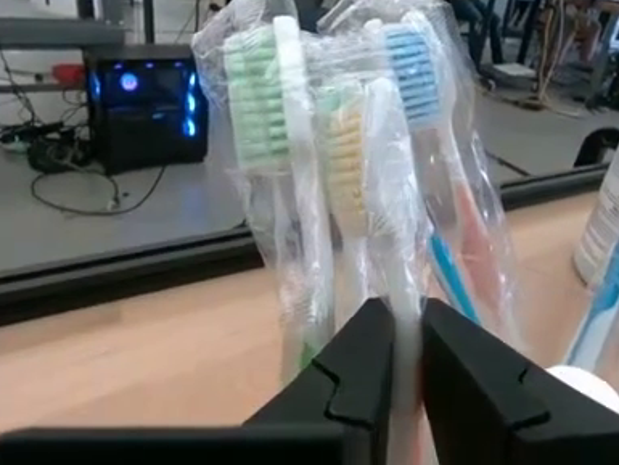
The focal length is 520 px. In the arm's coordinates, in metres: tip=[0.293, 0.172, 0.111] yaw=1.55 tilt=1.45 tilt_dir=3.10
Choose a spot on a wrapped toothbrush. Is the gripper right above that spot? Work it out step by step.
Wrapped toothbrush: at (373, 172)
Where the gripper would land: (401, 316)
Offset right in the image ≈ -0.010 m
Offset up in the image ≈ 0.013 m
Image right, in the arm's axes = (cos(yaw), sin(yaw)) = (cos(1.55), sin(1.55)) = (0.021, 1.000)
Image up, in the arm's axes = (-sin(yaw), cos(yaw)) = (-1.000, 0.021)
Move = offset right * image right + offset up * image up = -0.010 * (0.021, 1.000) + 0.013 * (-1.000, 0.021) = (-0.013, -0.010) m
Goal = tip + move = (0.293, 0.172) + (-0.013, -0.010) = (0.280, 0.162) m
Length of the move = sqrt((-0.013)^2 + (-0.010)^2) = 0.016 m
Lined up (within 0.02 m)? 0.016 < 0.02, so yes
